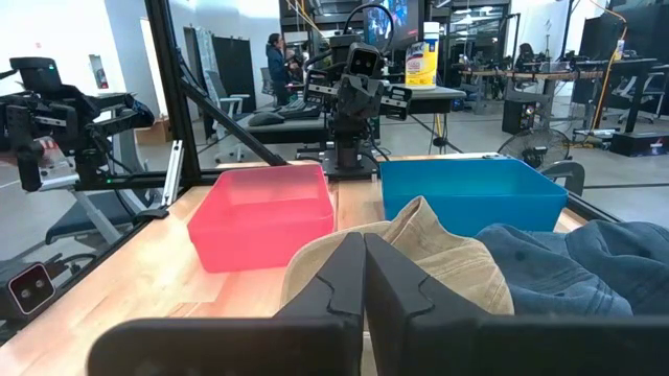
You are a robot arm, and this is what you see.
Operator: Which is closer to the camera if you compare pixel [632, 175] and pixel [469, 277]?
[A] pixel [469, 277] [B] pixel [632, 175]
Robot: [A] pixel [469, 277]
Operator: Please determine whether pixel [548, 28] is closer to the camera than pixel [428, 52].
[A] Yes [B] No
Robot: [B] No
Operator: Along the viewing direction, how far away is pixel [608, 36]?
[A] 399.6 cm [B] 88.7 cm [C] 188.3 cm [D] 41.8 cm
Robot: [A] 399.6 cm
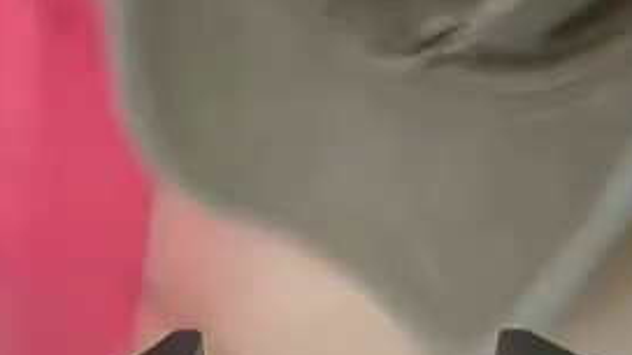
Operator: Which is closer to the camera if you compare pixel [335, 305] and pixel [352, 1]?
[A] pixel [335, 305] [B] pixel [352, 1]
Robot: [B] pixel [352, 1]
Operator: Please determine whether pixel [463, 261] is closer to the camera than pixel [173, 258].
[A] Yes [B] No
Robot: [A] Yes
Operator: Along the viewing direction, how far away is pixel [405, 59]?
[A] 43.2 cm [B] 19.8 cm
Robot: [B] 19.8 cm
